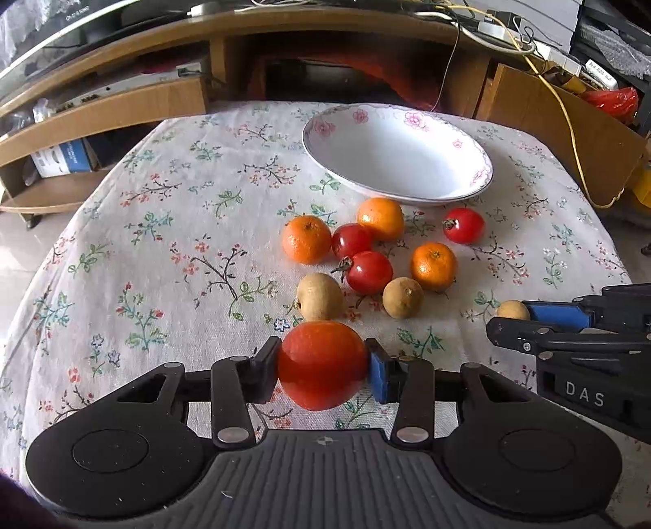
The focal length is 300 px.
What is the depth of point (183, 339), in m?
0.17
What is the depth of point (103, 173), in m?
0.50
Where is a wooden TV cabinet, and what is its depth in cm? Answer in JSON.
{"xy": [134, 106], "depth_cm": 32.5}
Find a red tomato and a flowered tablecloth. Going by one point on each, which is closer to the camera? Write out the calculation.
Red tomato: at (322, 364), depth ≈ 11.9 cm
Flowered tablecloth: at (163, 252), depth ≈ 20.3 cm
Depths: 11.9 < 20.3
Answer: red tomato
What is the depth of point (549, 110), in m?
0.33
